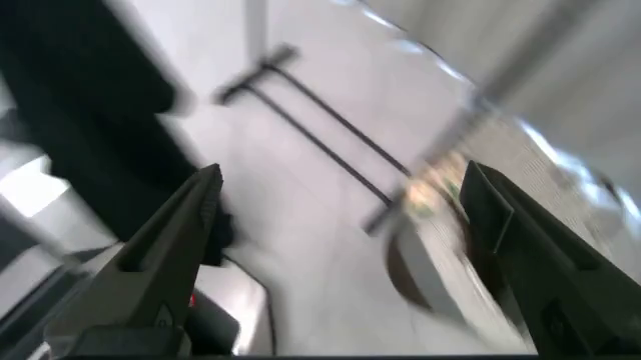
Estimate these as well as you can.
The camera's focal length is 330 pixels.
Could you tell me how far apart the spot at pixel (491,140) and the spot at pixel (429,120) really are (mm)? Reply in plain English. -> Between the spot at pixel (491,140) and the spot at pixel (429,120), the distance is 512 millimetres.
Pick the nearer of the spot at pixel (336,258) and the spot at pixel (429,120). Reply in plain English. -> Looking at the spot at pixel (336,258) and the spot at pixel (429,120), the camera sits closer to the spot at pixel (336,258).
Estimate the distance between the camera and the spot at pixel (491,140). Use mm. Reply in plain English. -> The distance between the camera and the spot at pixel (491,140) comes out to 839 millimetres.
Please tell me the depth of the spot at pixel (454,207) as seen from the camera. Use mm. Reply in plain English. -> Looking through the camera, the spot at pixel (454,207) is about 633 millimetres away.
Tell me the distance from the viewpoint to the spot at pixel (298,244). Use mm. Reply in plain English. -> The distance between the lens and the spot at pixel (298,244) is 1052 millimetres.
Using depth, how far is the spot at pixel (454,207) from the spot at pixel (631,85) (mm)? Reply in plain English. -> A straight line from the spot at pixel (454,207) to the spot at pixel (631,85) would be 818 millimetres long.
